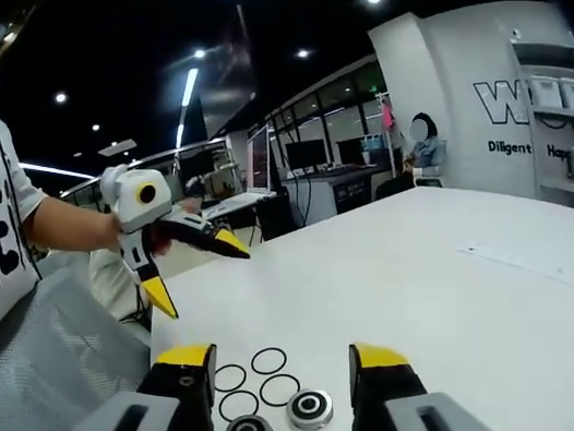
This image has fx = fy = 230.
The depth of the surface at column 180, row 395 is 5.5 cm.
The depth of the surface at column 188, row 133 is 437.5 cm.
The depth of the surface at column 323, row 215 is 224.5 cm.
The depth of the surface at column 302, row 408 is 14.8 cm.
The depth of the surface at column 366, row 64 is 280.1 cm.
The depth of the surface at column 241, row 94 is 63.4 cm.
